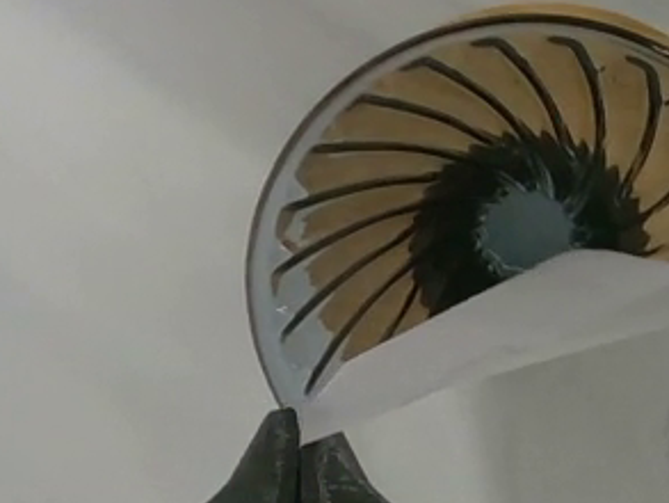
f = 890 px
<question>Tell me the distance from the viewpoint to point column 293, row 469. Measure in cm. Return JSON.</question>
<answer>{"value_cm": 11.1}</answer>
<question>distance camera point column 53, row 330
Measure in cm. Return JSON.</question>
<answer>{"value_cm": 43.4}</answer>
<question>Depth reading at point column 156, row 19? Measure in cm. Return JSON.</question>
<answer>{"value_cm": 39.0}</answer>
